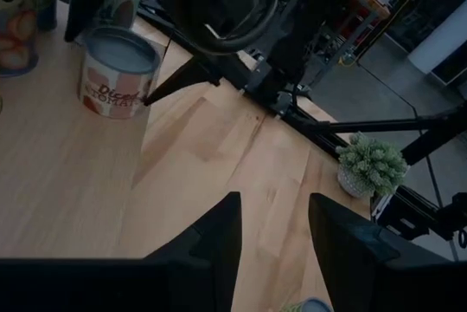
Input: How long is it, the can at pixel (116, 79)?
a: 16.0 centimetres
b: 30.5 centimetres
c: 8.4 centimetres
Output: c
